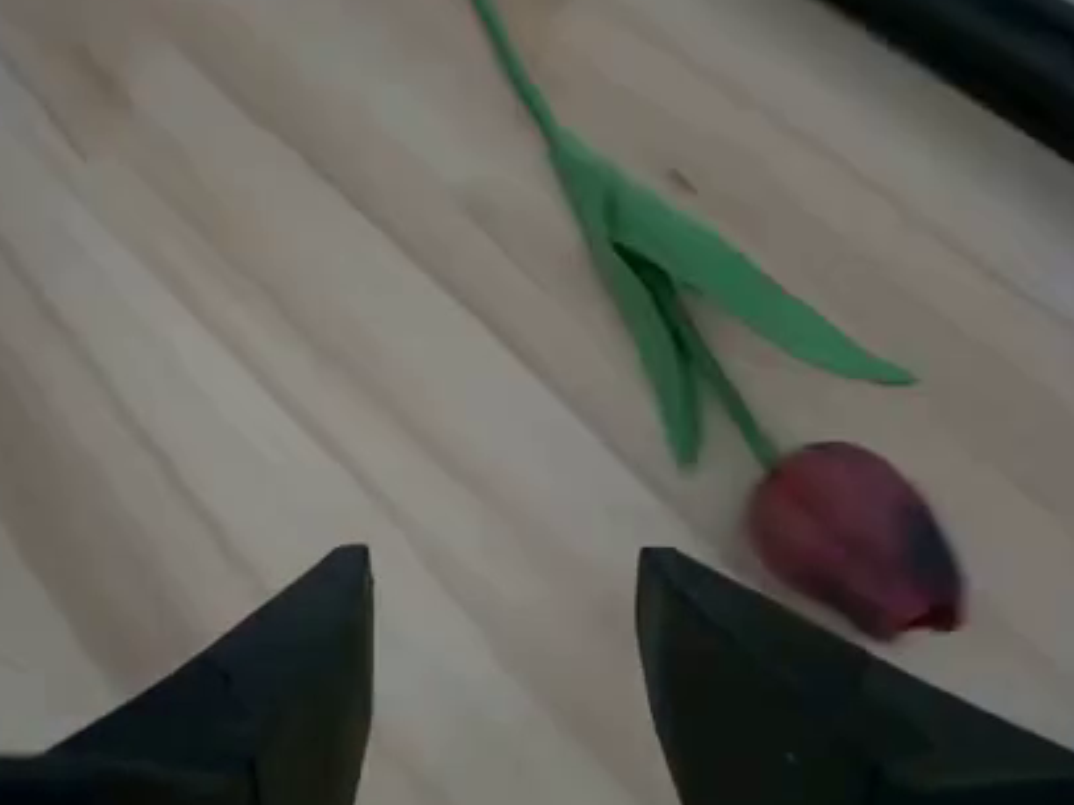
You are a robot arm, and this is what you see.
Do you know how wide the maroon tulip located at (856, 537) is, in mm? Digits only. 31
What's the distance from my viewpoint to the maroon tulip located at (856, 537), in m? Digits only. 0.180
